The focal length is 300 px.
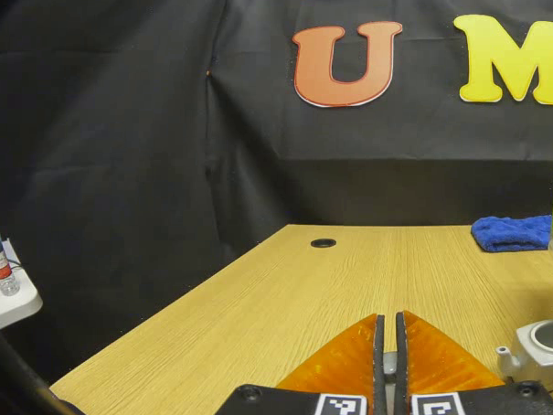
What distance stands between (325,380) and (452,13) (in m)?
0.858

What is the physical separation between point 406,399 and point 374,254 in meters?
0.448

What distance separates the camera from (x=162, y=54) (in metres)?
0.676

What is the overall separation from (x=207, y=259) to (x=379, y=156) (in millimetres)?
574

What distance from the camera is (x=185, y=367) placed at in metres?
0.232

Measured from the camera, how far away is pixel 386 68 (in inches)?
23.94

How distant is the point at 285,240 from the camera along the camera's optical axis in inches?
24.90

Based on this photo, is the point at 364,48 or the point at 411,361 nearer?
the point at 411,361

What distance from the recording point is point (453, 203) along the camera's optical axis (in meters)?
0.574

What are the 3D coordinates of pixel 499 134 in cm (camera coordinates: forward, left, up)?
(49.3, -48.5, 19.1)

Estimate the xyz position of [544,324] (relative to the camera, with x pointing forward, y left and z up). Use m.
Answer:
(0.123, -0.173, -0.101)

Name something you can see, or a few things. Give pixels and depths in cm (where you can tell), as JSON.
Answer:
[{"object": "teapot lid", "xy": [388, 364]}, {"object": "wooden table", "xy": [278, 309], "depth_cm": 34.0}]

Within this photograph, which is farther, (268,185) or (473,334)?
(268,185)

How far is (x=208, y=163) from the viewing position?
83.2 cm

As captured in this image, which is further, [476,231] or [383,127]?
[383,127]

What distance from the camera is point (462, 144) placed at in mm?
537

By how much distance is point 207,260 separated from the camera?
83.5 cm

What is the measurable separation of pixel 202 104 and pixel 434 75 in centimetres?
64.0
